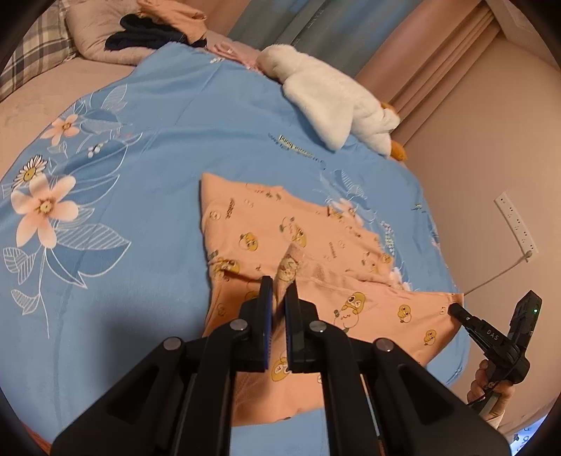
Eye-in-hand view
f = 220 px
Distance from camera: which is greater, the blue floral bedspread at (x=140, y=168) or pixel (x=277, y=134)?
Looking at the blue floral bedspread at (x=140, y=168) and pixel (x=277, y=134), the one further back is pixel (x=277, y=134).
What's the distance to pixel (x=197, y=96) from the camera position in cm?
From where the picture was taken, pixel (x=197, y=96) is about 40.2cm away.
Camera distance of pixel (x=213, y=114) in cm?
The depth of pixel (x=213, y=114) is 39.4cm.
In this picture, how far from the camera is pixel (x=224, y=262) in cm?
In this image, the depth of pixel (x=224, y=262) is roughly 21.0cm.
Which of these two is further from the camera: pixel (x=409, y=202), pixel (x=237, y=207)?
Ranking pixel (x=409, y=202) and pixel (x=237, y=207) by depth, the farther comes out as pixel (x=409, y=202).
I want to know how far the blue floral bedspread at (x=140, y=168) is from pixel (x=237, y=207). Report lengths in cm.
The distance separating the blue floral bedspread at (x=140, y=168) and pixel (x=237, y=207) is roughly 14.8cm.
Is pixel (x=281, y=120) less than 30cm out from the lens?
no
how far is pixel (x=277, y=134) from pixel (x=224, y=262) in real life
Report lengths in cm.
The straight-line distance between pixel (x=224, y=262) and pixel (x=277, y=134) is 38.4cm.
